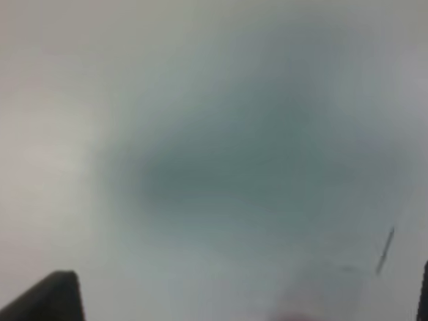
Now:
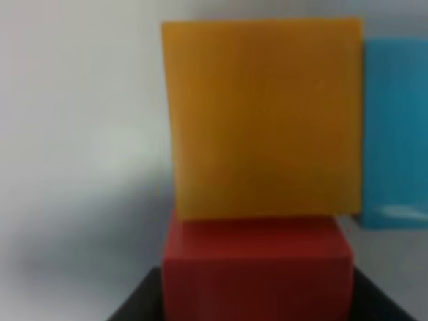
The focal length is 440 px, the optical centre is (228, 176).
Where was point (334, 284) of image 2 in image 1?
out of view
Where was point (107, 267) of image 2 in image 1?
out of view
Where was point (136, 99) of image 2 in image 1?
out of view
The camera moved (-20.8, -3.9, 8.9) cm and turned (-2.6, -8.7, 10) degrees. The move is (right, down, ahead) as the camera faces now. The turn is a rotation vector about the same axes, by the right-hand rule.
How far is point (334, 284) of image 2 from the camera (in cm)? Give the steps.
In image 1: out of view, so can't triangulate
Depth by eye ~ 9.9 cm
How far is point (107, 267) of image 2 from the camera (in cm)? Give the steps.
In image 1: out of view, so can't triangulate
Depth by eye ~ 13.5 cm
